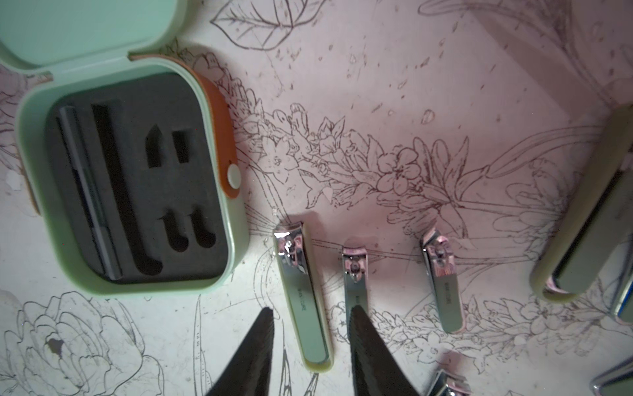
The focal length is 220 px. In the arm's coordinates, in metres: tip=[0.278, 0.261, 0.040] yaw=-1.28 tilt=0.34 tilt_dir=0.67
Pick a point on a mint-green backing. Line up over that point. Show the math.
Mint-green backing: pixel (301, 291)
Going straight down, the gripper lands at: (319, 287)
Error right in the picture ~ -0.009 m
Error up in the picture ~ 0.000 m
Picture right, in the arm's axes = (cos(yaw), sin(yaw)) = (cos(-1.28), sin(-1.28)) = (0.287, -0.958)
Picture up, in the arm's axes = (-sin(yaw), cos(yaw)) = (0.958, 0.287)
Move = error right * picture right + error up * picture up = -0.009 * (0.287, -0.958) + 0.000 * (0.958, 0.287) = (-0.003, 0.009) m
New position = tip + move = (0.278, 0.261) + (-0.003, 0.009) = (0.275, 0.270) m
Distance to move = sqrt((-0.003)**2 + 0.009**2) = 0.009 m
Already lined up (within 0.02 m)? 0.009 < 0.02, so yes
